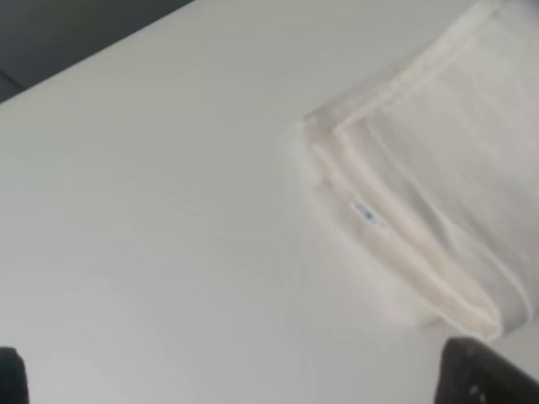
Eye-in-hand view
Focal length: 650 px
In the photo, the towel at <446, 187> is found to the right of the gripper.
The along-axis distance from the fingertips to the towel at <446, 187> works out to 27.0 centimeters.
